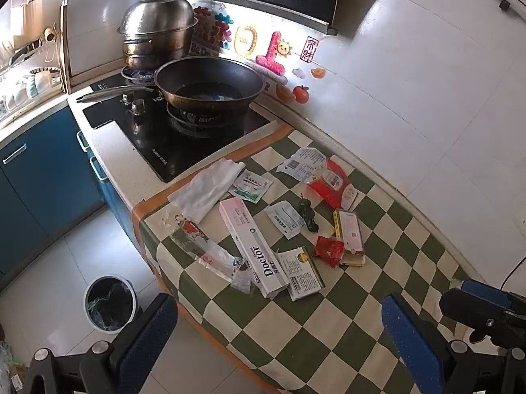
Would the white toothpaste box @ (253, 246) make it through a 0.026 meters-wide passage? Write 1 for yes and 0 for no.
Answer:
0
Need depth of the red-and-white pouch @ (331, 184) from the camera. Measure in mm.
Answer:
Around 642 millimeters.
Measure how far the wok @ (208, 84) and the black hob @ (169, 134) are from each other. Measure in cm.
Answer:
Around 23.2 centimeters.
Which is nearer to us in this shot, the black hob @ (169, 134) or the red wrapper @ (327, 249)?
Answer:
The red wrapper.
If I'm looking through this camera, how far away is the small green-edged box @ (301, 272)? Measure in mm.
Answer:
Around 463 millimeters.
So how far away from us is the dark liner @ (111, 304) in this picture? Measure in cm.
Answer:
Around 82.4 centimeters.
